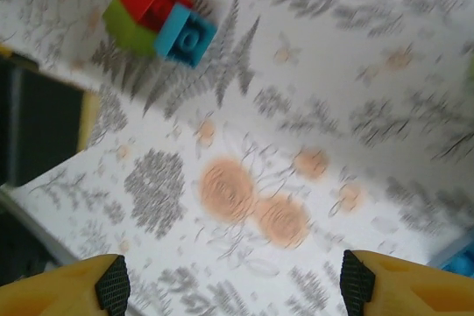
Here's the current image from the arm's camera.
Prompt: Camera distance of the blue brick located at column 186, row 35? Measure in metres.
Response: 0.212 metres.

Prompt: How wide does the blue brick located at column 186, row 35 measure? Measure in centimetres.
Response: 3.2 centimetres.

